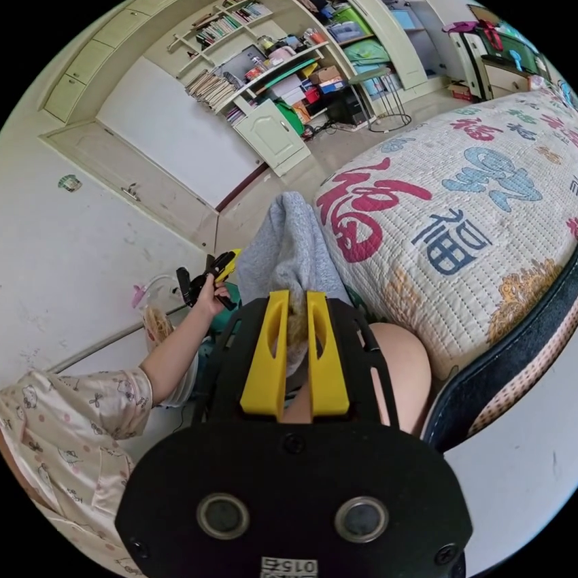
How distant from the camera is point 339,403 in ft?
0.19

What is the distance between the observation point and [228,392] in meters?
0.06

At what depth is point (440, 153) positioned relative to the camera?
0.22 meters

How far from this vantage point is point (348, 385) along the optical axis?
6.4cm

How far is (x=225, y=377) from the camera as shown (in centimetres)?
6.9

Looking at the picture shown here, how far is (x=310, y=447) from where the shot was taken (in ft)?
0.14

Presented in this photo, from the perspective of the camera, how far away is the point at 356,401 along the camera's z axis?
0.06 meters

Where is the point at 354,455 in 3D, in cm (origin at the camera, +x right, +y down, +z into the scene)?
(1.7, 4.5, 3.8)

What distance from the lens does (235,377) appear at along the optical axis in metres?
0.07

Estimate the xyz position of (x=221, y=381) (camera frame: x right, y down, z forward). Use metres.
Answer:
(-0.027, 0.036, 0.067)

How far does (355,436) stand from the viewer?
0.04 meters

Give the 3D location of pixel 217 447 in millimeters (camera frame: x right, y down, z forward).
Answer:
(-21, 44, 41)
